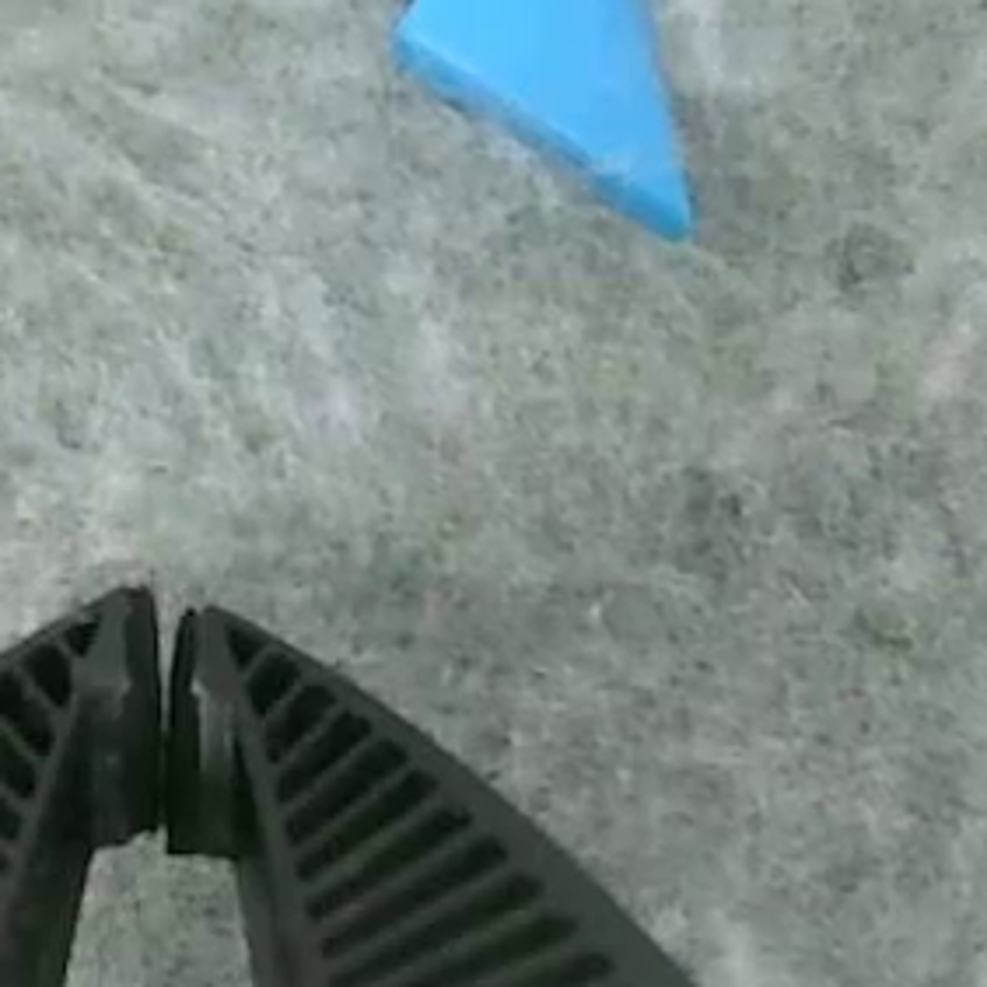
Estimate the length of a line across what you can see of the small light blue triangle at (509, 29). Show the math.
Physical span ≈ 2.7 cm
Endpoints: (400, 54), (646, 0)
Span in pixels = √((646 − 400)² + (54 − 0)²) = 252 px
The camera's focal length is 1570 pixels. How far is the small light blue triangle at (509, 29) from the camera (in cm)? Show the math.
Distance = focal length × physical span / span in pixels = 1570 × 2.7 / 252 = 16.8 cm
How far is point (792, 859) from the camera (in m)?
0.158
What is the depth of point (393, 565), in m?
0.155
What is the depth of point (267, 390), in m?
0.155
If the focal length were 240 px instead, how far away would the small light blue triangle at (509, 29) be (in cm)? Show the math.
Distance = focal length × physical span / span in pixels = 240 × 2.7 / 252 = 2.6 cm
